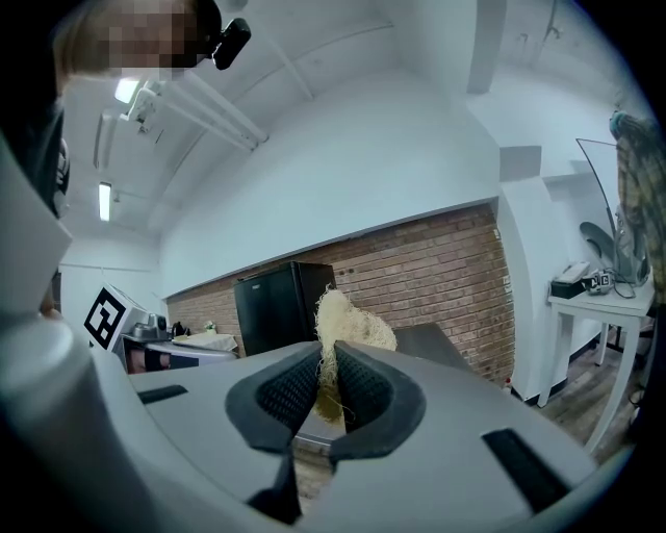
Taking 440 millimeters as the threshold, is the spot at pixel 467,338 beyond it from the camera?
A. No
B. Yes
B. Yes
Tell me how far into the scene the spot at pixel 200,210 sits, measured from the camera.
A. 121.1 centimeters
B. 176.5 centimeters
B. 176.5 centimeters
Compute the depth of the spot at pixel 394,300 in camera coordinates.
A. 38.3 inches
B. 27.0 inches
A. 38.3 inches
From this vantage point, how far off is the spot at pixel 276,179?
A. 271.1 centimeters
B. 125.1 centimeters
B. 125.1 centimeters
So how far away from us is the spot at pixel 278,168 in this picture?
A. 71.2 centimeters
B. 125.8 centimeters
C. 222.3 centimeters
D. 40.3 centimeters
B. 125.8 centimeters
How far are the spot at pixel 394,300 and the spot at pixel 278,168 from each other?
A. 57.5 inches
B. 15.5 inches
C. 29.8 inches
A. 57.5 inches
